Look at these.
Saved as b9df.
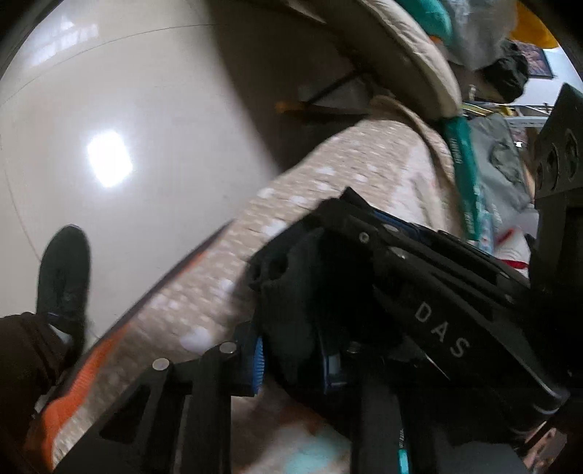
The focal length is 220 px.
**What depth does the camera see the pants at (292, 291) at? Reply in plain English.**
About 9.6 centimetres.

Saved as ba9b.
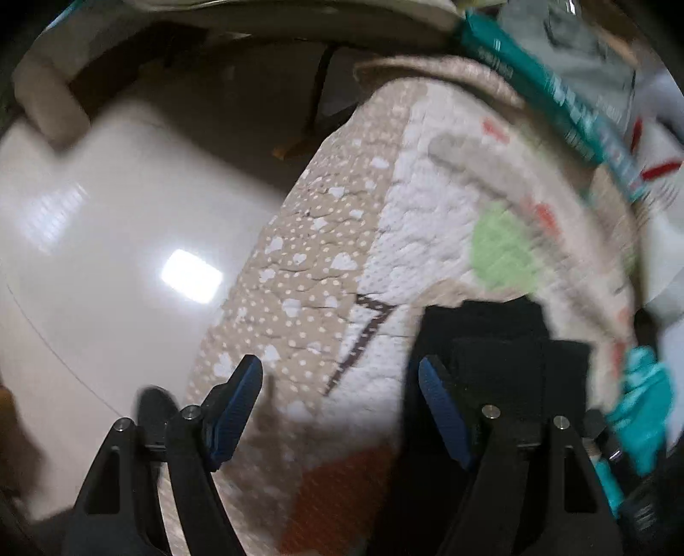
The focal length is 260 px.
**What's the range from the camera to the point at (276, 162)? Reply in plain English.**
Around 55.2 centimetres.

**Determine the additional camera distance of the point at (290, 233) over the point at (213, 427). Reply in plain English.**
By about 11.8 centimetres.

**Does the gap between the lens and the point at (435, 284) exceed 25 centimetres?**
no

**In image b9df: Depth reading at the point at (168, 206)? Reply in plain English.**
Approximately 37.9 centimetres.

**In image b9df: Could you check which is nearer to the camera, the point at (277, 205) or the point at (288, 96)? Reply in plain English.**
The point at (277, 205) is closest.

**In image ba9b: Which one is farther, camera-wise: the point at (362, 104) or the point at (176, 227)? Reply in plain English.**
The point at (176, 227) lies farther out.

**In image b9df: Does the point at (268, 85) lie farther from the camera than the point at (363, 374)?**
yes

